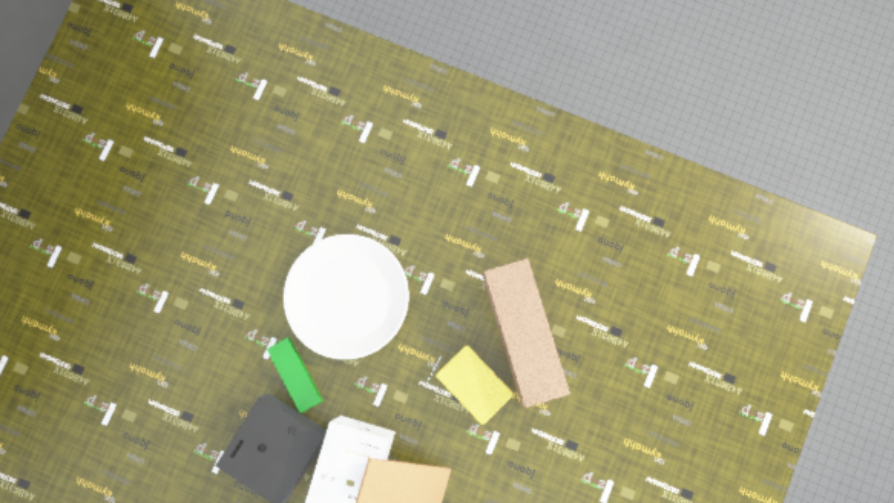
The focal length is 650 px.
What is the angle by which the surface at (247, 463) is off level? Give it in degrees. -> 0°
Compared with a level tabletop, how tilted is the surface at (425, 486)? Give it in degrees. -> 41°
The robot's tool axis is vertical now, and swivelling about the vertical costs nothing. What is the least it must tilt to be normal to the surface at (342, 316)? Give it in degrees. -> 0°
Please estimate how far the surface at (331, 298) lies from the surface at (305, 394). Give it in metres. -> 0.146 m
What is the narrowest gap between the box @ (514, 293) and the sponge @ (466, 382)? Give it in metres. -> 0.009 m
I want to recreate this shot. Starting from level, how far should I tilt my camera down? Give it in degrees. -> 82°
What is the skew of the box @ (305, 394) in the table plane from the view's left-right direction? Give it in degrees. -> 61°
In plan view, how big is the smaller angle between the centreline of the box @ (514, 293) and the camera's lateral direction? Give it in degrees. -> 74°
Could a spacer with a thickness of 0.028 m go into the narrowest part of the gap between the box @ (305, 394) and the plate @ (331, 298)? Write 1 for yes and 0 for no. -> 0
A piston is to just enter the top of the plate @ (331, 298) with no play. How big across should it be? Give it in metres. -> 0.177 m
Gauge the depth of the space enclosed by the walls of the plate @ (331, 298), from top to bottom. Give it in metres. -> 0.020 m
